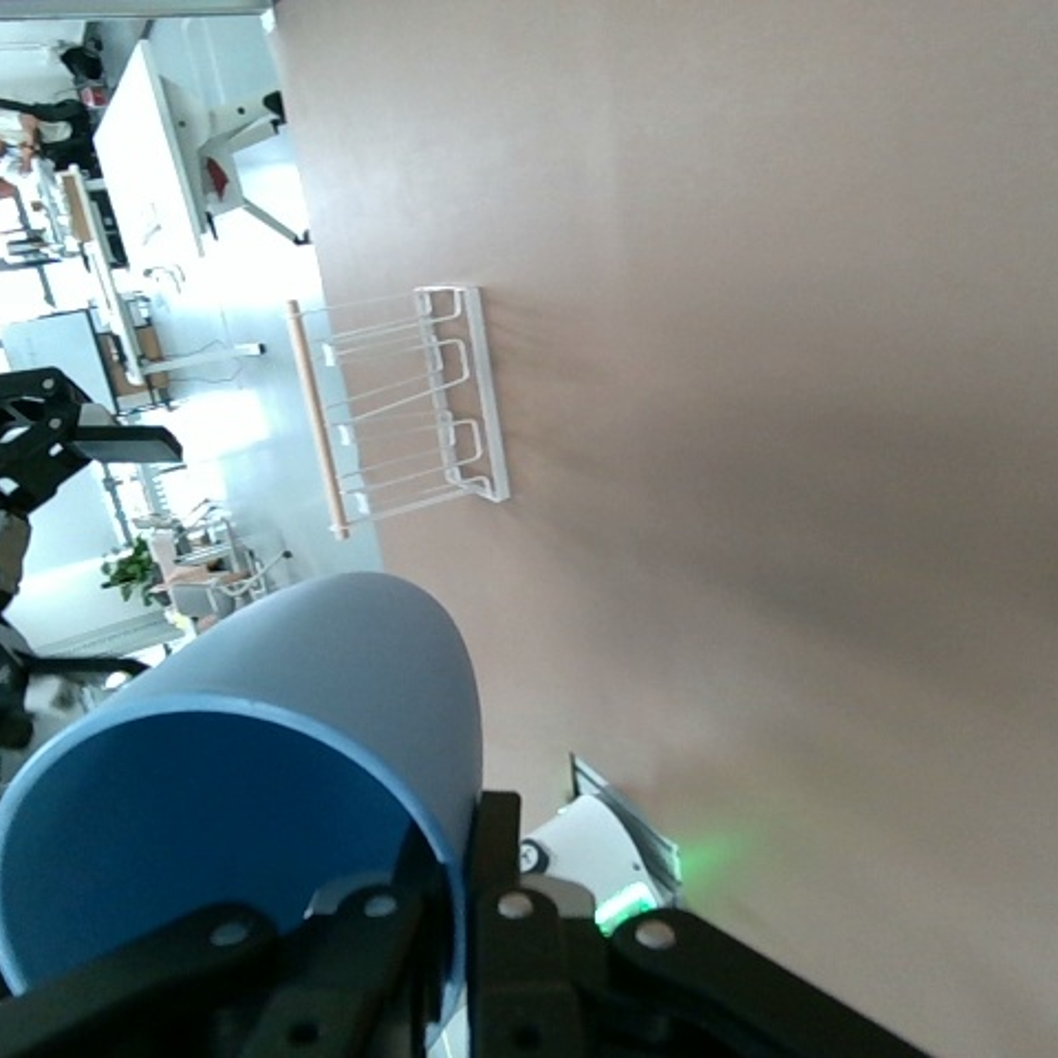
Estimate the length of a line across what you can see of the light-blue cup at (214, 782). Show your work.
True size ≈ 7.7 cm
Edge pixels: (18, 773), (476, 796)
Size in the image = sqrt((476 - 18)^2 + (796 - 773)^2) = 459 px
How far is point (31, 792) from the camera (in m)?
0.141
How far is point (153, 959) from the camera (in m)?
0.105
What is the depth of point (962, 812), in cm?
51.8
